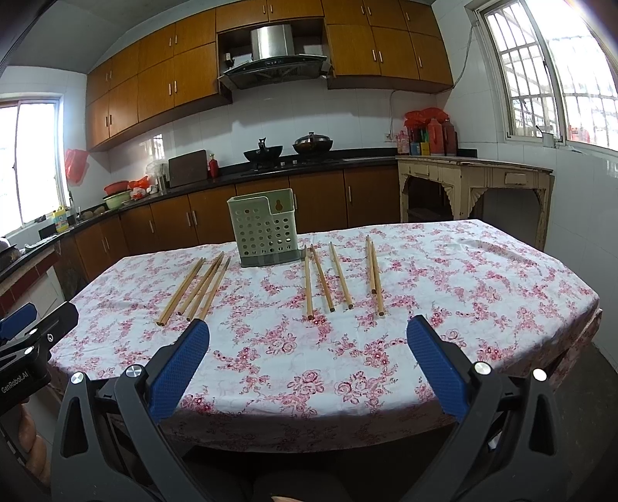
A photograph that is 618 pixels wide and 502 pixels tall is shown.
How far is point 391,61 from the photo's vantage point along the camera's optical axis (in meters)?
1.40

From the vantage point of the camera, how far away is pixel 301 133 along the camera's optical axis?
195.8 cm

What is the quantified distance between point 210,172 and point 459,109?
236.5 cm

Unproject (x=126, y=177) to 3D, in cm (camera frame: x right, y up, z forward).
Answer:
(-202.9, 81.4, 198.0)

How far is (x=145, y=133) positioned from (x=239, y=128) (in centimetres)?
108.0

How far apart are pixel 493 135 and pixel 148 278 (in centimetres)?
214.2

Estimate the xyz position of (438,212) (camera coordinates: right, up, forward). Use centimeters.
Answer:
(80.9, 23.9, 131.4)

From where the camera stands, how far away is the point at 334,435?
0.585 ft

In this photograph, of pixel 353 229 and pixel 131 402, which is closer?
pixel 131 402

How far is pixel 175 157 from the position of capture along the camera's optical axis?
1.92 metres

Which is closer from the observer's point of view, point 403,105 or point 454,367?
point 454,367

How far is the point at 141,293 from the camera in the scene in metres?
0.42

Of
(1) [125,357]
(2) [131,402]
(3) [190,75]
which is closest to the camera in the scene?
(2) [131,402]

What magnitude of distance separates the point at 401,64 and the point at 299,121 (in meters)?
1.07

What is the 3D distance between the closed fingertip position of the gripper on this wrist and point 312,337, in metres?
0.17

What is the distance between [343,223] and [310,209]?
0.26 m

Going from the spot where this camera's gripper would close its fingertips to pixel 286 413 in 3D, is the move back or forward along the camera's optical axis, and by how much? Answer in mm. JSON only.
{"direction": "forward", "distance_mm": 55}

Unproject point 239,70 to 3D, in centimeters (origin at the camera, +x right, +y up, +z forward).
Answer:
(-52.2, 136.0, 135.4)

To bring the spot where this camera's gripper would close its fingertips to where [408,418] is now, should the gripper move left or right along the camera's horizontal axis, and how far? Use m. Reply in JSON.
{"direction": "right", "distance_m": 0.096}

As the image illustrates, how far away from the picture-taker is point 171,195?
5.122 ft

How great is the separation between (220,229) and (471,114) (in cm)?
224.8

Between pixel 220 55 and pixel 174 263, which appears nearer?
pixel 174 263

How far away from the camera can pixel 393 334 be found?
0.27 meters

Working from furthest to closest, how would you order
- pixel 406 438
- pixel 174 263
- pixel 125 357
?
1. pixel 174 263
2. pixel 125 357
3. pixel 406 438

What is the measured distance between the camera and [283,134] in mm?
1956

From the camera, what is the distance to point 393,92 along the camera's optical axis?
5.974ft

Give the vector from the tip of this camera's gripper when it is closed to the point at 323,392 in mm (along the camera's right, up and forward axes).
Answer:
(13, -102, 76)
